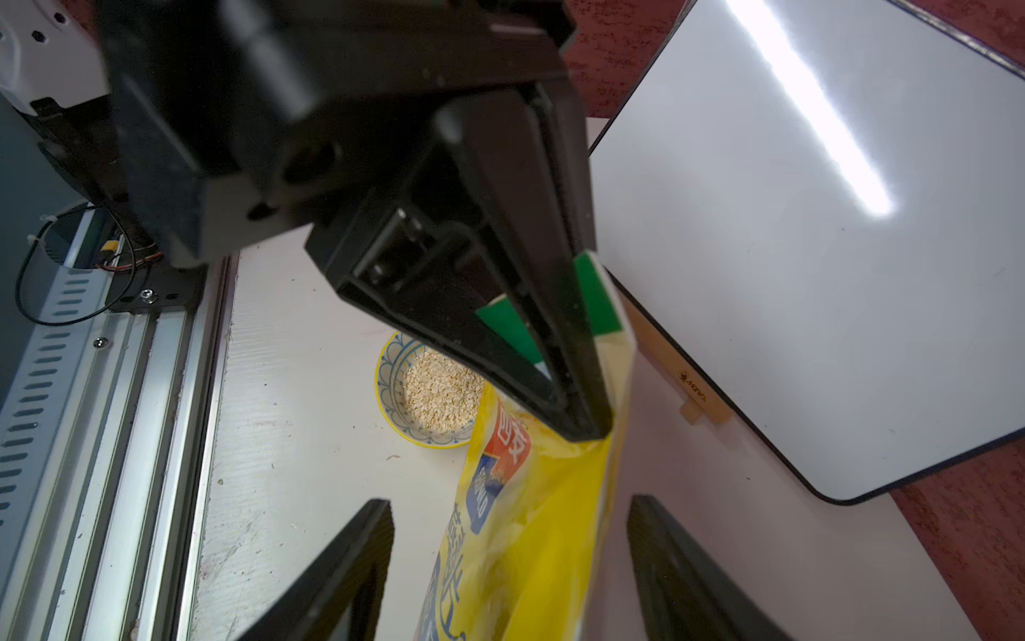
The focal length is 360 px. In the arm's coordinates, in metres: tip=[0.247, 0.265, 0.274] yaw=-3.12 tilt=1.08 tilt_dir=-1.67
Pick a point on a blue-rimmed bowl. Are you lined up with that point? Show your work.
Blue-rimmed bowl: at (389, 399)
Going straight down, the gripper lands at: (440, 558)
Error right in the picture ≈ -0.061 m
Error up in the picture ≈ 0.109 m
Picture right, in the arm's axes = (cos(yaw), sin(yaw)) = (cos(-3.12), sin(-3.12)) = (-1.000, -0.022)
Picture up, in the arm's axes = (-sin(yaw), cos(yaw)) = (0.022, -1.000)
Move = error right × picture right + error up × picture up = -0.061 × (-1.000, -0.022) + 0.109 × (0.022, -1.000) = (0.063, -0.108) m
New position = tip + move = (0.247, 0.265) + (0.063, -0.108) = (0.310, 0.157) m
Distance to move = √(0.063² + (-0.108)²) = 0.125 m
Lined up (within 0.02 m)? 0.125 ≥ 0.02, so no
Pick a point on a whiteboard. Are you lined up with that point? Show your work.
Whiteboard: at (809, 152)
Going straight down, the gripper lands at: (440, 558)
Error right in the picture ≈ 0.268 m
Error up in the picture ≈ 0.273 m
Picture right, in the arm's axes = (cos(yaw), sin(yaw)) = (cos(-3.12), sin(-3.12)) = (-1.000, -0.022)
Picture up, in the arm's axes = (-sin(yaw), cos(yaw)) = (0.022, -1.000)
Move = error right × picture right + error up × picture up = 0.268 × (-1.000, -0.022) + 0.273 × (0.022, -1.000) = (-0.262, -0.279) m
New position = tip + move = (0.247, 0.265) + (-0.262, -0.279) = (-0.015, -0.014) m
Distance to move = √((-0.262)² + (-0.279)²) = 0.383 m
Lined up (within 0.02 m)? 0.383 ≥ 0.02, so no
